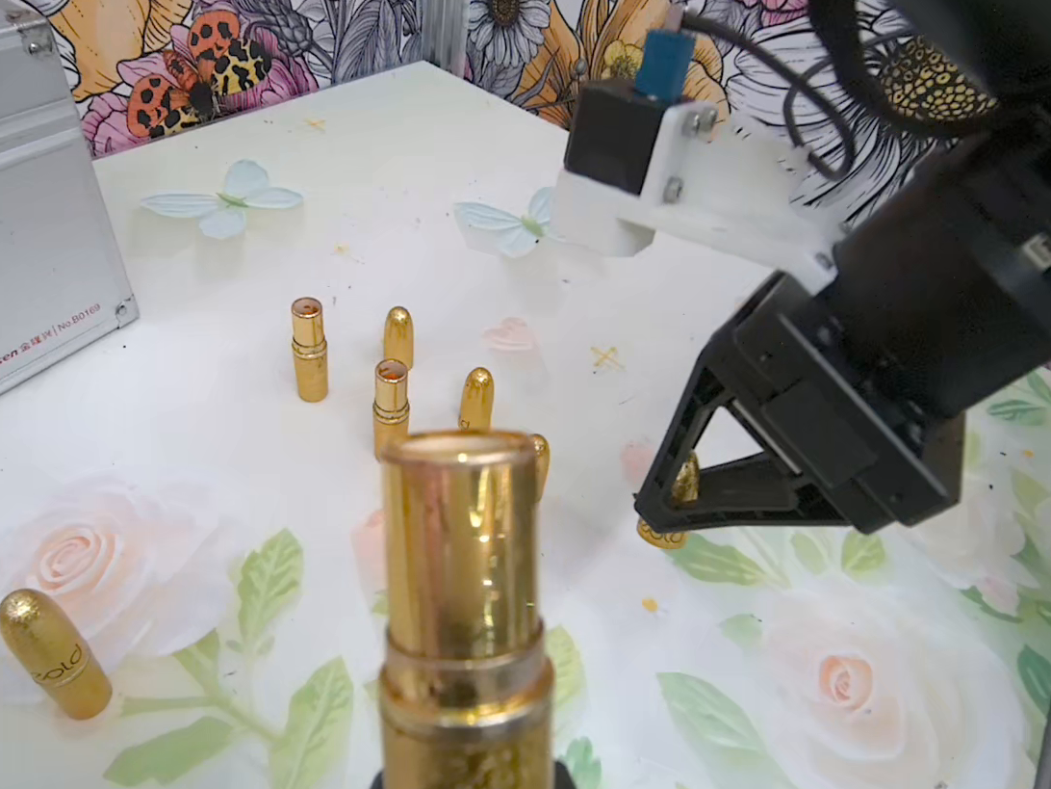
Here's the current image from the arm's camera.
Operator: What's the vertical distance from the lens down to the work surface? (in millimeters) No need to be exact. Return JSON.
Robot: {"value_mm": 284}
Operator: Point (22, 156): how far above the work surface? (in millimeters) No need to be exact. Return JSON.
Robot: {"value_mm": 115}
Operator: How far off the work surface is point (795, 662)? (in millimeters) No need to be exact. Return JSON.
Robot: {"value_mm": 0}
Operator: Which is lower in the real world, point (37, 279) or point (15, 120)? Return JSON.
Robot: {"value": "point (37, 279)"}
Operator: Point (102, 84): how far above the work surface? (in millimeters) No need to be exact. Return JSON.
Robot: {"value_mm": 35}
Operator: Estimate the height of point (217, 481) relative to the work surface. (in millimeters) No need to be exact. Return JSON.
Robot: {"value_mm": 0}
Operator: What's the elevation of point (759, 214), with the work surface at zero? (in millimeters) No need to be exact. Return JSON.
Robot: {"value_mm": 190}
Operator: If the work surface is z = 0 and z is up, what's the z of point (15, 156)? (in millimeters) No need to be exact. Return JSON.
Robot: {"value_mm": 116}
